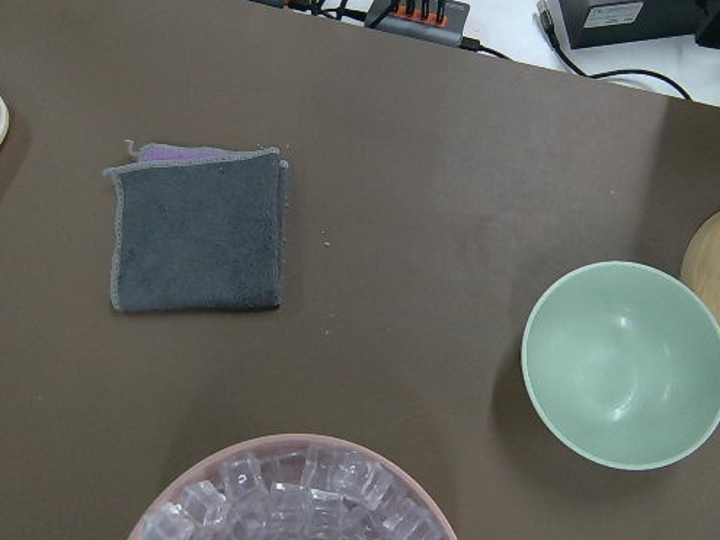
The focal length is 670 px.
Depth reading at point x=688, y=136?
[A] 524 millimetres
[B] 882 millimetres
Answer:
[A]
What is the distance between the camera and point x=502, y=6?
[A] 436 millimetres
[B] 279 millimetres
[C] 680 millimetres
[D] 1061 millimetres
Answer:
[C]
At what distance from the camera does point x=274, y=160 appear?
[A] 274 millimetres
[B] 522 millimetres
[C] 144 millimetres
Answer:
[B]
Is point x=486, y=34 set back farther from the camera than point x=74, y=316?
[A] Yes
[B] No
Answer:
[A]
